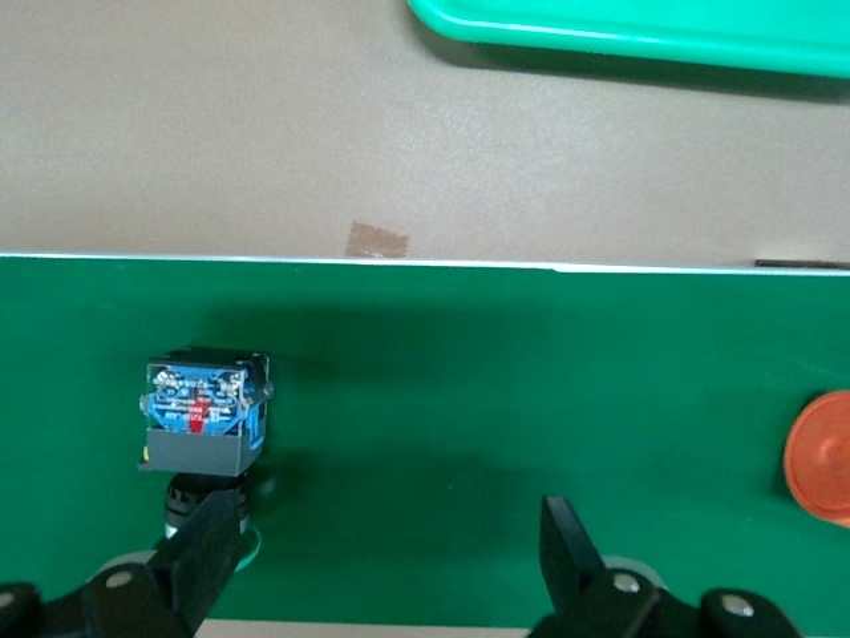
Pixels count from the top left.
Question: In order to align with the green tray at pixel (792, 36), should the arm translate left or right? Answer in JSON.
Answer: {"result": "right"}

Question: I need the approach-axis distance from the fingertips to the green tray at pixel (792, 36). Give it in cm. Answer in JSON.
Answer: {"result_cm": 9.2}

